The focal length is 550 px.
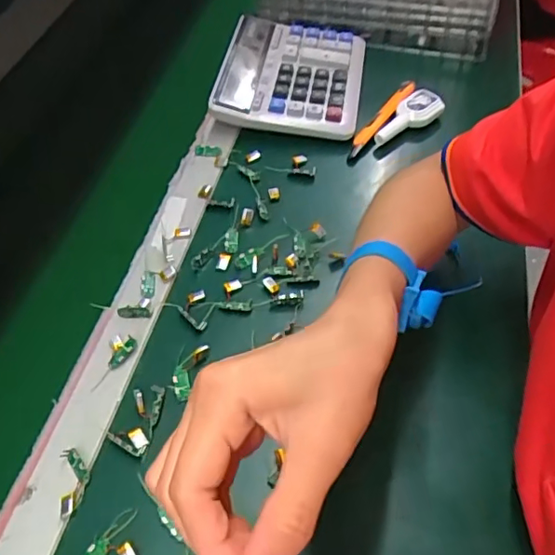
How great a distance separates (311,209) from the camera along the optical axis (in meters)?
0.53

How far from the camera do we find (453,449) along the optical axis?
1.266 feet

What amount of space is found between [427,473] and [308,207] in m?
0.26

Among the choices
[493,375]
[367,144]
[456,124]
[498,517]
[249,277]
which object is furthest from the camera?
[456,124]

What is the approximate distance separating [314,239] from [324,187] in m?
0.07

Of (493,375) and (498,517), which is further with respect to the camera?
(493,375)

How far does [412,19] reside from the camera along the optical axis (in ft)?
2.16

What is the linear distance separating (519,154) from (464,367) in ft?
0.57

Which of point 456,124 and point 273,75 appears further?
point 456,124

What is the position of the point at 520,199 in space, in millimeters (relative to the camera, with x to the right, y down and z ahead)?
(151, -48, 344)

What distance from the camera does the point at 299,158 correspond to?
568 millimetres

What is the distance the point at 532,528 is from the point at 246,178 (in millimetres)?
383

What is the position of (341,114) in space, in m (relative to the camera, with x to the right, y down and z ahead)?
(0.067, -0.171, 0.579)

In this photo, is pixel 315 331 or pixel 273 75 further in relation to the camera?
pixel 273 75

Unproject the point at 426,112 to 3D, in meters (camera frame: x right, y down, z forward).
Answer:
(0.157, -0.173, 0.579)

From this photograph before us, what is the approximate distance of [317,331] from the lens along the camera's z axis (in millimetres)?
244

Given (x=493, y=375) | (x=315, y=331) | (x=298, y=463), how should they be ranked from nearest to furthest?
(x=298, y=463) → (x=315, y=331) → (x=493, y=375)

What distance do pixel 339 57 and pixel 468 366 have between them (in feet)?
1.28

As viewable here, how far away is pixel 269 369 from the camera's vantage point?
0.22m

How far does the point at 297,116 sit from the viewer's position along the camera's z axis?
1.893 ft

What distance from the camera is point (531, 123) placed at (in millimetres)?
331

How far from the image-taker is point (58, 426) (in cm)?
41.2

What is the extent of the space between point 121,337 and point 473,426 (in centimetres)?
27.9
